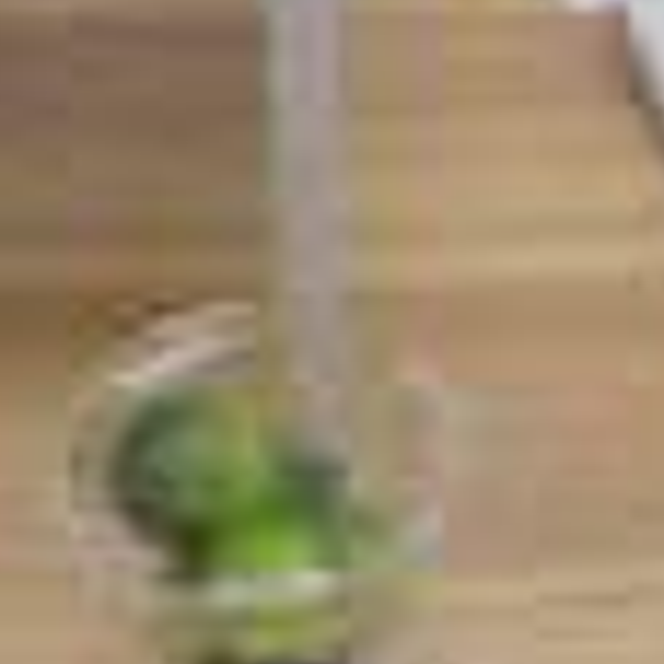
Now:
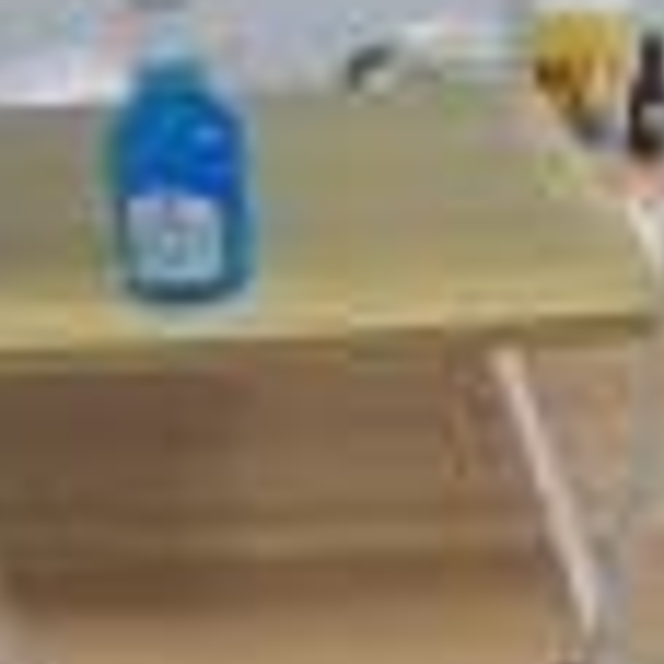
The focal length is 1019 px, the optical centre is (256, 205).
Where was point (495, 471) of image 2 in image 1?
[236, 189]
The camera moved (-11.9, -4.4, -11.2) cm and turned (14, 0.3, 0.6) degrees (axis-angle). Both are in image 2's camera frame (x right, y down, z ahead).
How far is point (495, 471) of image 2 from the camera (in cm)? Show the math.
Match in image 1: (236, 189)
Lens distortion: too large to triangulate
Depth ≈ 45.4 cm
